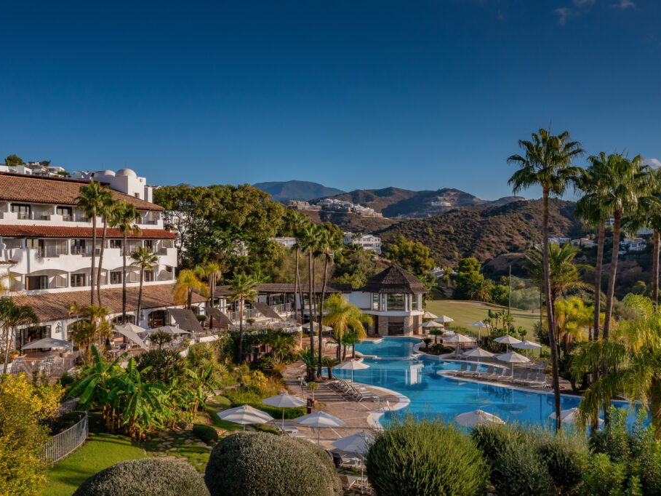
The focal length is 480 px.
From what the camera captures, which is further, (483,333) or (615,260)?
(483,333)

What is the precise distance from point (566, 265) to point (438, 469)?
1138 inches

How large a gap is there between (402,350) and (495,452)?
28.2 metres

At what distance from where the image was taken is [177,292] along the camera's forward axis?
117 feet

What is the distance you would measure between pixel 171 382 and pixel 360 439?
856 cm

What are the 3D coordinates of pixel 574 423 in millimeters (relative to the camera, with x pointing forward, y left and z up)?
(16146, -8085, -5818)

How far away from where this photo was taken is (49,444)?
47.3 feet

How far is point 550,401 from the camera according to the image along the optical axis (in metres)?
27.9

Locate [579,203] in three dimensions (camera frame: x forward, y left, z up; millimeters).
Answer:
(20060, -10251, 1836)

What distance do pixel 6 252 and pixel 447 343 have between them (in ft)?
112

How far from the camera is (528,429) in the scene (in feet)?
48.3

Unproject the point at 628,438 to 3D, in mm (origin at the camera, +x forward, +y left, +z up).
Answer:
(12574, -7666, -4914)

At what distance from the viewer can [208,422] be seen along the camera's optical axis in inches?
846

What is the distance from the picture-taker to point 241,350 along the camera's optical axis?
3282cm

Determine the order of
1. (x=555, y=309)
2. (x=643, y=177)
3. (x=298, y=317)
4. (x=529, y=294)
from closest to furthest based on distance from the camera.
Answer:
(x=643, y=177) → (x=555, y=309) → (x=298, y=317) → (x=529, y=294)

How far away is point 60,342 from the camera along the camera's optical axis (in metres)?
25.4

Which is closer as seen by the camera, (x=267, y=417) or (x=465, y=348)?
(x=267, y=417)

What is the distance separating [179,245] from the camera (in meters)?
50.2

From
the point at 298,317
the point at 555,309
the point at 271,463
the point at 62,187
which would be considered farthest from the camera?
the point at 298,317

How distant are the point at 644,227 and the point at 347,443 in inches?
662

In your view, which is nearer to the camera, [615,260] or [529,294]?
[615,260]

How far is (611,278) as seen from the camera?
19975 millimetres

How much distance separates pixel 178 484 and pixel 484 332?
4236 centimetres
